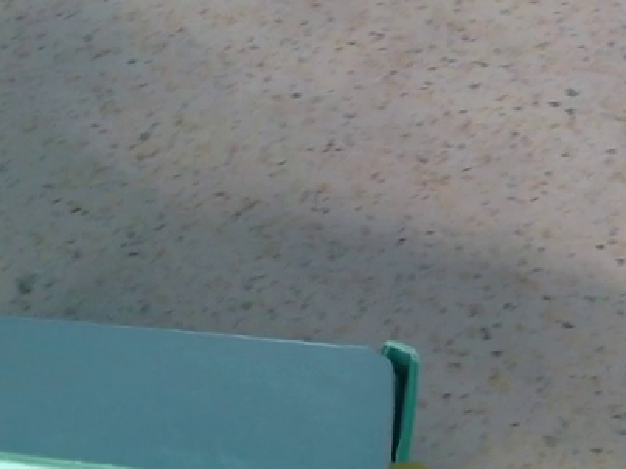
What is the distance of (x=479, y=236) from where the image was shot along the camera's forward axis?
0.709 feet

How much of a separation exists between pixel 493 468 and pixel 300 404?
0.121 metres

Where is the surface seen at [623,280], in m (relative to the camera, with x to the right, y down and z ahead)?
(0.109, 0.016, 0.202)

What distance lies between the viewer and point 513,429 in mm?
187

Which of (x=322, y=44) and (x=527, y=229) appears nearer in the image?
(x=527, y=229)

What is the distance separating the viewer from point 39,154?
0.846 feet

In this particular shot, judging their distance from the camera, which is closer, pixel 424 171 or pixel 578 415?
pixel 578 415

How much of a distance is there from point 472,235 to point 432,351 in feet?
0.151

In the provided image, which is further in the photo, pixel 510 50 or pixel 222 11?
pixel 222 11

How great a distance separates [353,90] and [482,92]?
5.2 cm

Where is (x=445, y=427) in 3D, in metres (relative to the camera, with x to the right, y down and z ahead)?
(0.043, 0.063, 0.191)

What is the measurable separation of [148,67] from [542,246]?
178mm

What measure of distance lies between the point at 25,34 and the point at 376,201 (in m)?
0.177

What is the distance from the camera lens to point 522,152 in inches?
8.97

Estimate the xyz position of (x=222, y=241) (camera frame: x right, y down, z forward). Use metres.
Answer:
(-0.033, 0.003, 0.230)

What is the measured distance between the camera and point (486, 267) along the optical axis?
0.692ft

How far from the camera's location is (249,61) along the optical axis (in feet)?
0.864

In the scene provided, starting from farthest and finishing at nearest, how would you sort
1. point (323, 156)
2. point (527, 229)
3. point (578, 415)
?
point (323, 156)
point (527, 229)
point (578, 415)

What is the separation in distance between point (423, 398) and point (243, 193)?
102 mm

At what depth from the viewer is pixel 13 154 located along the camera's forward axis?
0.852 ft

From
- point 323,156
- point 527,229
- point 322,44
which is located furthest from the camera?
point 322,44

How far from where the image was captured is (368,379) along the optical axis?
0.303 feet

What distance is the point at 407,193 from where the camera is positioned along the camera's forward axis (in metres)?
0.227
